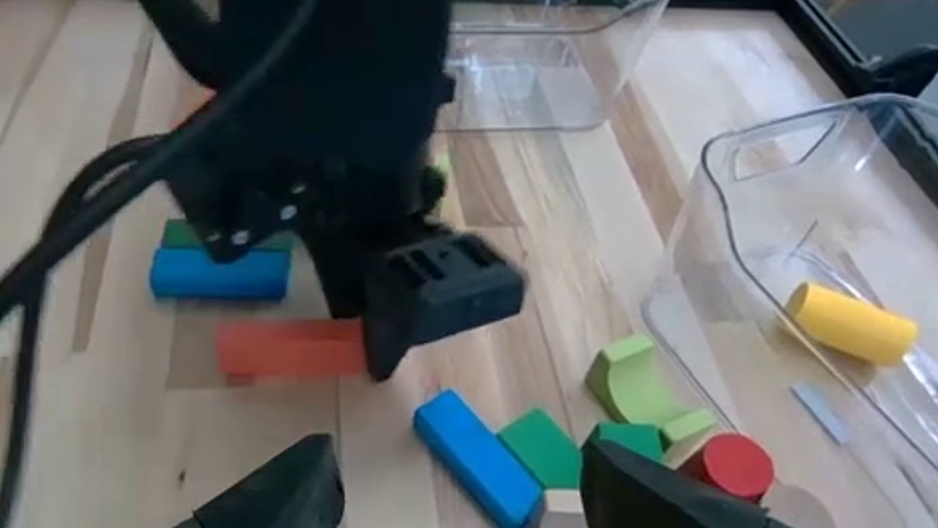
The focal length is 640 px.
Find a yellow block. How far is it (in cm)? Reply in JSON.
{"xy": [845, 321], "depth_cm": 36.2}
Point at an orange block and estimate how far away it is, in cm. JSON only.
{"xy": [309, 347], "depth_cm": 33.3}
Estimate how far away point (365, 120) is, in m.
0.181
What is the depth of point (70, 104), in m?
0.462
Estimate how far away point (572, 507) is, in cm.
26.8
